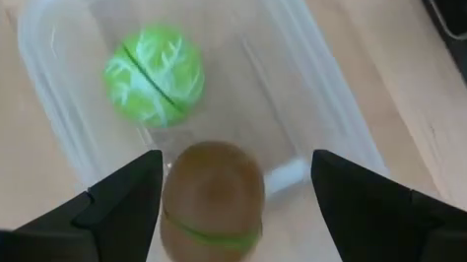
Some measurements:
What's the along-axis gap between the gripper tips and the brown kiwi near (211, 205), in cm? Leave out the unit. 2.3
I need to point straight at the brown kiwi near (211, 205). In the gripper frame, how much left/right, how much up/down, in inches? left 0.4, down 1.3
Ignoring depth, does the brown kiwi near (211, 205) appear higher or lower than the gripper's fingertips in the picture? lower
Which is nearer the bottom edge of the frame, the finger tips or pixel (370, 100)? the finger tips
